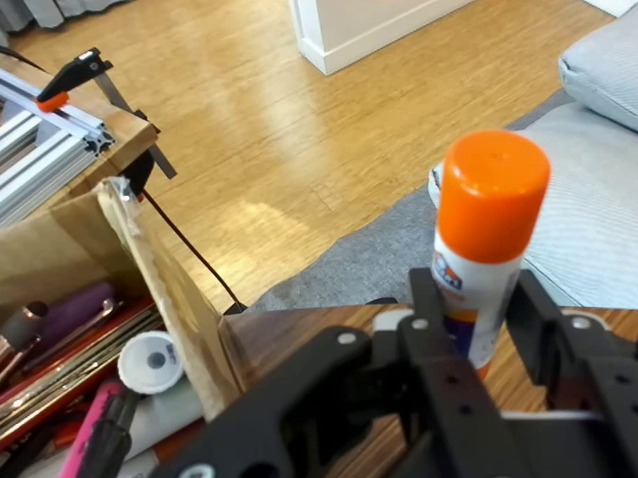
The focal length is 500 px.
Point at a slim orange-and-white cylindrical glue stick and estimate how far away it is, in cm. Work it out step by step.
Pixel: (485, 242)
Opposite edges: (435, 232), (521, 260)
Span in pixels = √((521 - 435)² + (260 - 232)²) = 90 px
Actual span ≈ 2.6 cm
Distance = focal length × actual span / span in pixels = 500 × 2.6 / 90 = 14.4 cm
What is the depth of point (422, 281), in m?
0.155
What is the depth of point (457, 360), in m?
0.104
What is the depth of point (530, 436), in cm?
9.1
